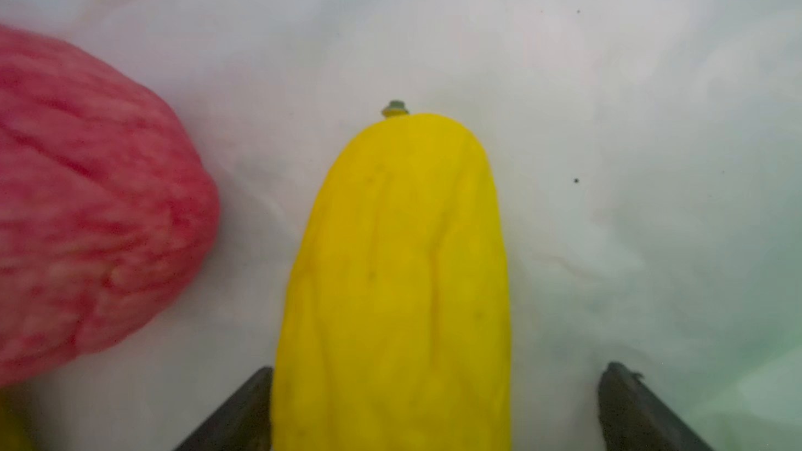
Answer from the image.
L/R offset to the yellow fruit at (396,283) from the tips? Give it in centimetres. Tell me briefly.
Answer:
I'd say 0.7 centimetres to the left.
L/R offset to the pink-red fruit at (26,209) from the tips? Give it in centimetres. Tell me briefly.
Answer:
I'd say 6.8 centimetres to the left.
In the image, to point at the pink-red fruit at (26,209), up or down for the end effector? Tell me briefly.
Answer:
That's a move up.
in gripper frame, up/down to the yellow fruit at (396,283)? Give it in centimetres. Tell me briefly.
Answer:
I'd say 3.6 centimetres up.
